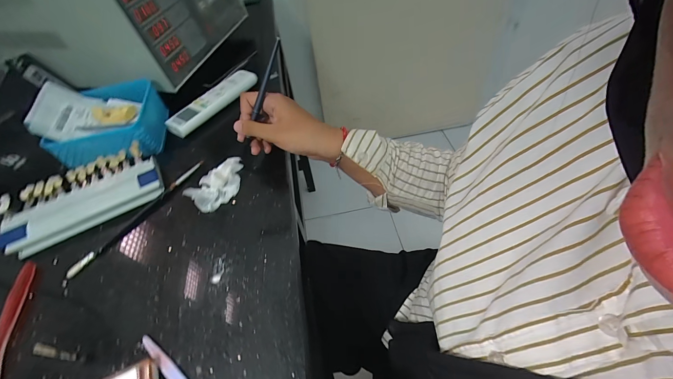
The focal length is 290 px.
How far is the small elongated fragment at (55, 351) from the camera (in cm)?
23.4
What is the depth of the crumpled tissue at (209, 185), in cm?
35.9
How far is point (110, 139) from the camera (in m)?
0.416
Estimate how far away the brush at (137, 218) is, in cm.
34.8
